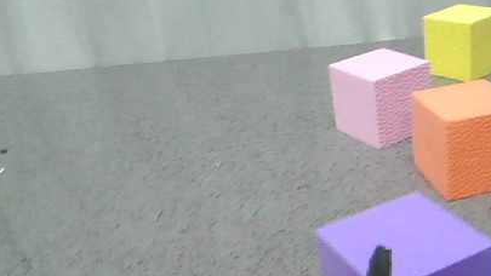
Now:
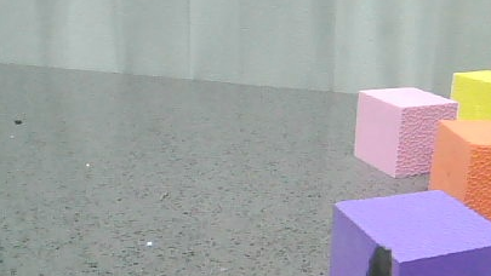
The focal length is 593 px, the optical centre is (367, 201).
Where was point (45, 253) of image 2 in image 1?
out of view
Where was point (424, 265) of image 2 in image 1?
out of view
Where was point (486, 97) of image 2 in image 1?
[460, 38]
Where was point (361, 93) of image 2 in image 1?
[332, 68]
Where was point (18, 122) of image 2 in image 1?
[4, 152]
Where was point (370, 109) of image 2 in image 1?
[343, 83]
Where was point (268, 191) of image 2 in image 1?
[258, 189]
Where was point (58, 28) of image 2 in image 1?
[19, 33]
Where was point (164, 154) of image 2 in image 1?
[151, 162]
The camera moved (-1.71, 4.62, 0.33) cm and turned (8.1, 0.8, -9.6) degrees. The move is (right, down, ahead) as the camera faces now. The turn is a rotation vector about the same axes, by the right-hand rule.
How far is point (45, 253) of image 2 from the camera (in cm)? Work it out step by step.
Match in image 1: out of view, so can't triangulate
Estimated depth ≈ 32.5 cm
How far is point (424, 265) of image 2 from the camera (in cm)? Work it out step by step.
Match in image 1: out of view, so can't triangulate
Estimated depth ≈ 23.0 cm
